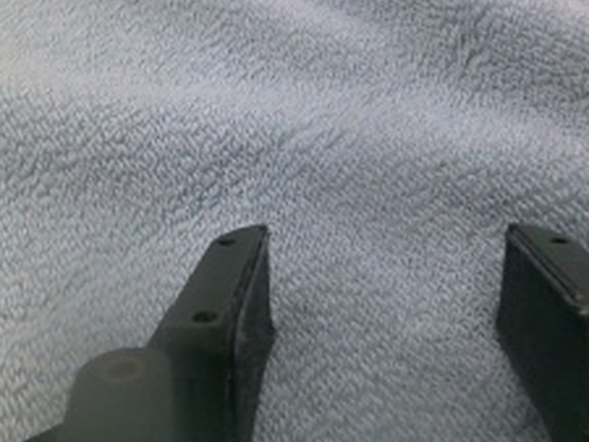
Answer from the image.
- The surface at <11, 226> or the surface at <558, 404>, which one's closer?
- the surface at <558, 404>
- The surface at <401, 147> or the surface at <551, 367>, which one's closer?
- the surface at <551, 367>
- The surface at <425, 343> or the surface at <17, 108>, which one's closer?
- the surface at <425, 343>
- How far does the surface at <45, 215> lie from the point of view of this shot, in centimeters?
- 13.6 cm
